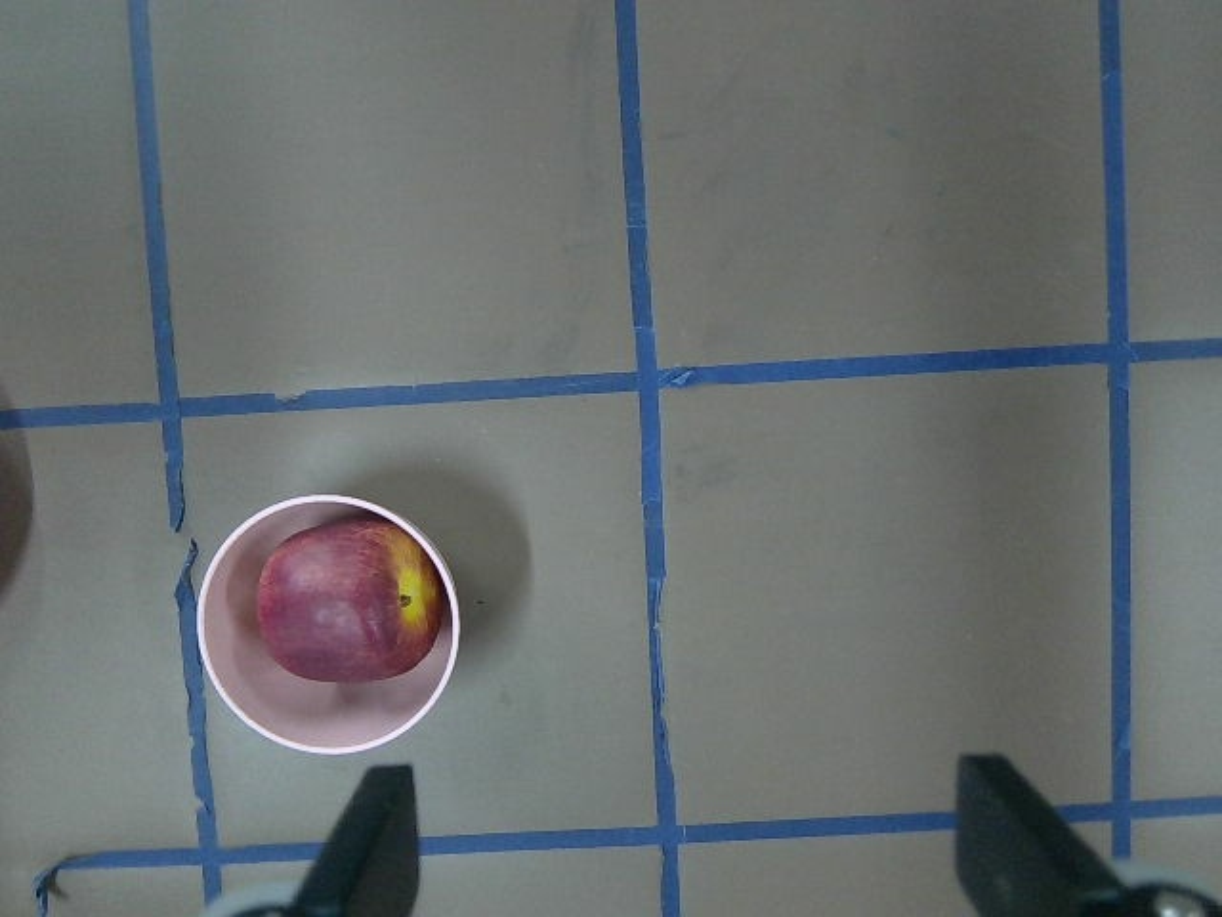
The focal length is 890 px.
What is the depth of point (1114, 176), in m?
0.432
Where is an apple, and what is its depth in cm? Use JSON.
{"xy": [350, 587], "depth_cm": 38.2}
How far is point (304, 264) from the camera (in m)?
0.440
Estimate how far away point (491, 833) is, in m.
0.463
